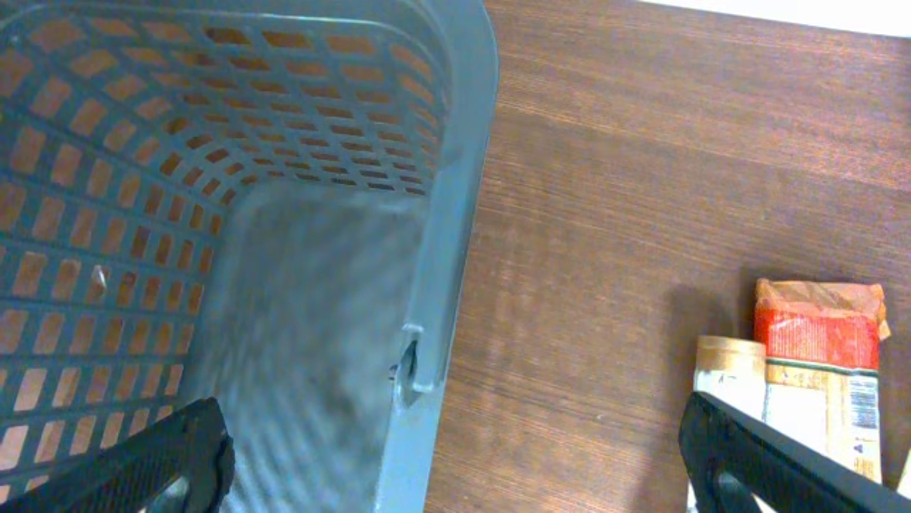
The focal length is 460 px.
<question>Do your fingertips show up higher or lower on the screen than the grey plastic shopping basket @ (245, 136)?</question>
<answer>lower</answer>
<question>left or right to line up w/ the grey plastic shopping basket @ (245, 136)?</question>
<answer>left</answer>
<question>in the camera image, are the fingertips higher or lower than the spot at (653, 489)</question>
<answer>higher</answer>
